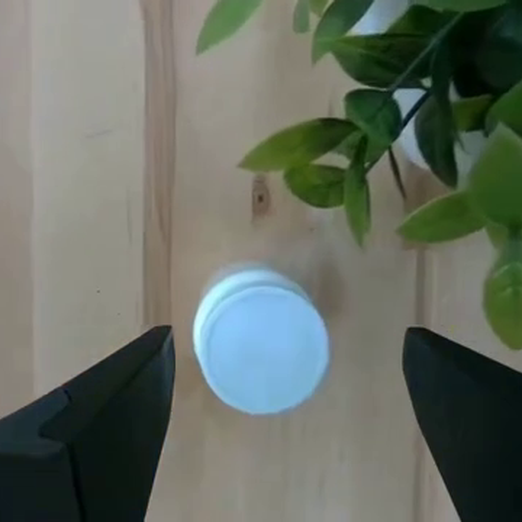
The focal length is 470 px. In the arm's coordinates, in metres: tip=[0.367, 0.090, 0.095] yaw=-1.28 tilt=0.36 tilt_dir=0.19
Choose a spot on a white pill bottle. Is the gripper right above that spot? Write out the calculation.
White pill bottle: pixel (260, 348)
Where the gripper would land: (285, 338)
Offset right in the image ≈ -0.006 m
Offset up in the image ≈ -0.002 m
Image right, in the arm's axes = (cos(yaw), sin(yaw)) = (cos(-1.28), sin(-1.28)) = (0.287, -0.958)
Image up, in the arm's axes = (-sin(yaw), cos(yaw)) = (0.958, 0.287)
Move = offset right * image right + offset up * image up = -0.006 * (0.287, -0.958) + (-0.002) * (0.958, 0.287) = (-0.004, 0.005) m
Goal = tip + move = (0.367, 0.090) + (-0.004, 0.005) = (0.363, 0.095) m
Length of the move = sqrt((-0.004)^2 + 0.005^2) = 0.006 m
Lined up (within 0.02 m)? 0.006 < 0.02, so yes
